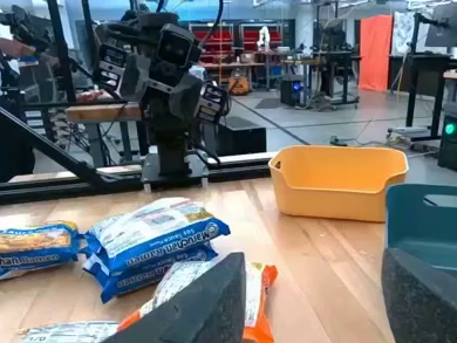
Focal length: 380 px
**Measure the gap from the fingertips to the packet at (0, 253).
1. 44.4 cm 2. 27.6 cm**
1

